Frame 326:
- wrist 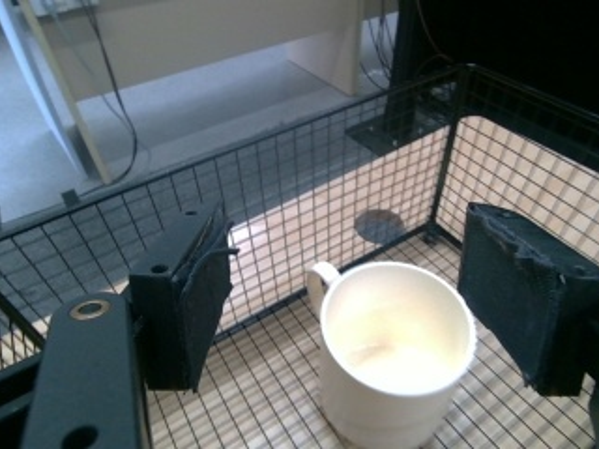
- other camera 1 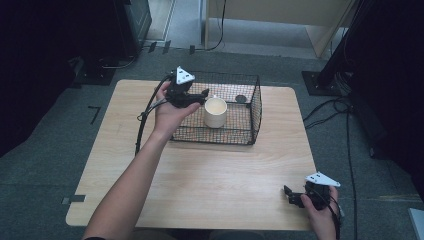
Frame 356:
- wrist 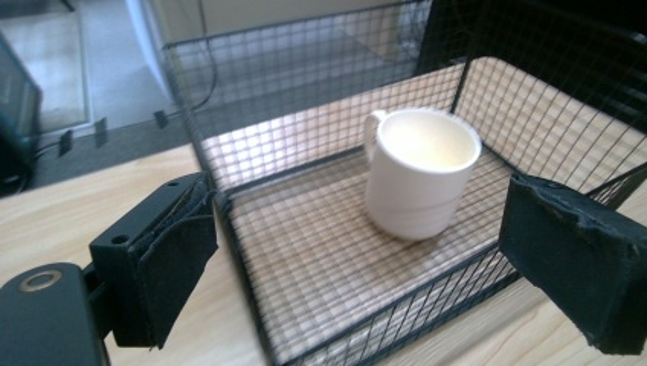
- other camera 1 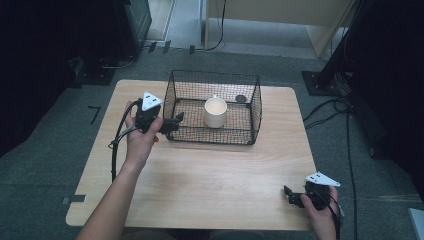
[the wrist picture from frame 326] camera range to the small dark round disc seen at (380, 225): 40.0 centimeters
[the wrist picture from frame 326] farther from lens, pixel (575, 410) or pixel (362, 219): Pixel (362, 219)
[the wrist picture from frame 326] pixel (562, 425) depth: 26.5 centimeters
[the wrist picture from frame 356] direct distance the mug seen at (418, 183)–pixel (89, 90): 194.3 centimeters
